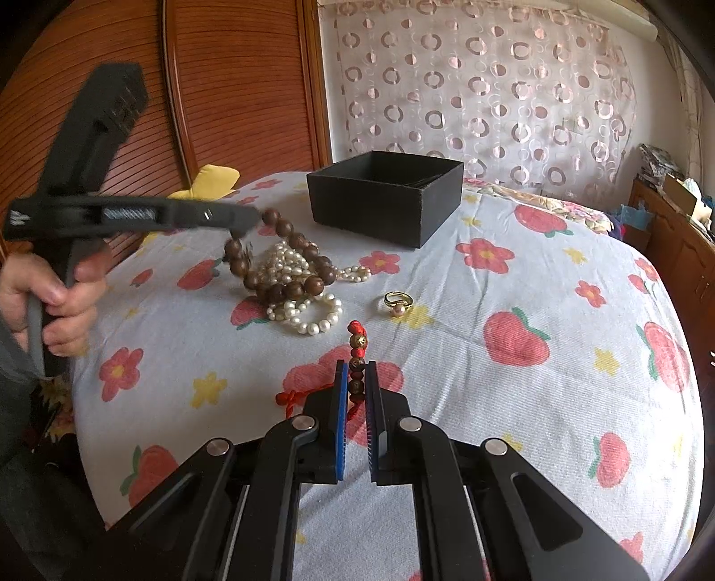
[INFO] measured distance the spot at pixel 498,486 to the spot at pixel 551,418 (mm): 98
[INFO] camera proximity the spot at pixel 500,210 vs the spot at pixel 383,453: spot at pixel 383,453
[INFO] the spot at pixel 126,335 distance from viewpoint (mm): 184
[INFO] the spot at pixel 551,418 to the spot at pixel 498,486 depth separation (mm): 64
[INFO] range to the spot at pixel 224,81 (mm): 666
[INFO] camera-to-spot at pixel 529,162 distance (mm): 1485
